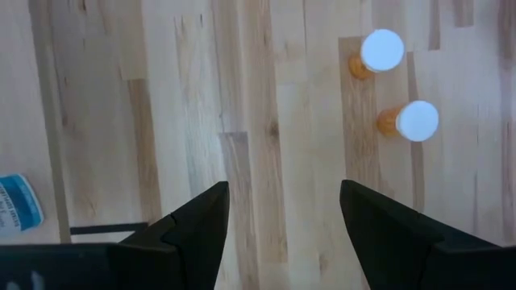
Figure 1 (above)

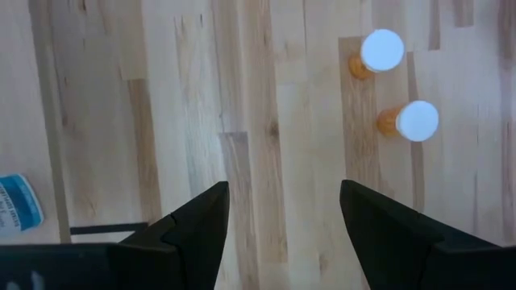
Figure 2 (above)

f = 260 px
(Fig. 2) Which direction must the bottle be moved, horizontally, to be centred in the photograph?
right
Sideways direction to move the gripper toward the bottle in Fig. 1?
left
